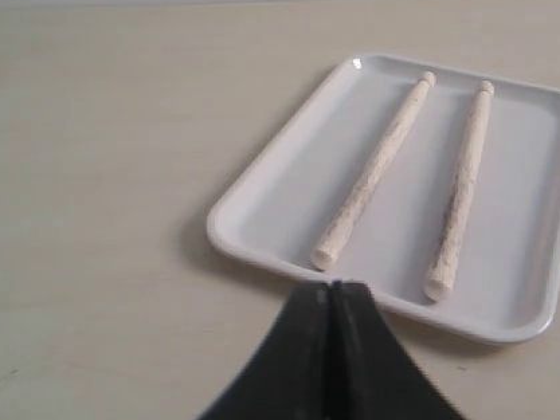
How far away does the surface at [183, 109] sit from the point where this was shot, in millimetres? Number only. 506
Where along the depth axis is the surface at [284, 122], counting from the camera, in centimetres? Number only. 48.7
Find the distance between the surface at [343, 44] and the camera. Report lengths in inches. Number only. 22.9
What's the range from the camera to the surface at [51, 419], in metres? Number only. 0.311
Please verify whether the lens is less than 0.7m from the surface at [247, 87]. yep
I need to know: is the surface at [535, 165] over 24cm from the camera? yep
